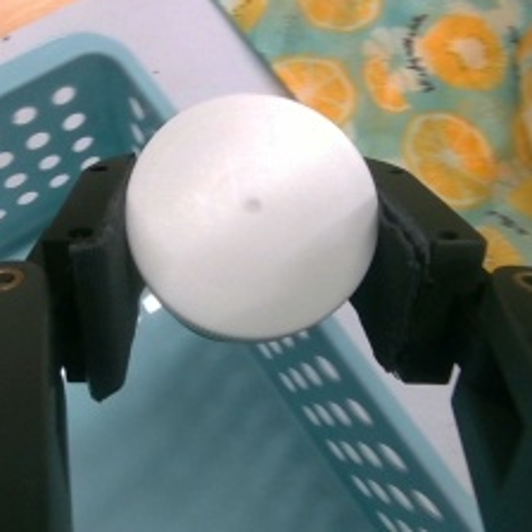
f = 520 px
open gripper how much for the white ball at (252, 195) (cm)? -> Just about 4.5 cm.
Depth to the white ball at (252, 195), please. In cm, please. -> It's 8.9 cm away.
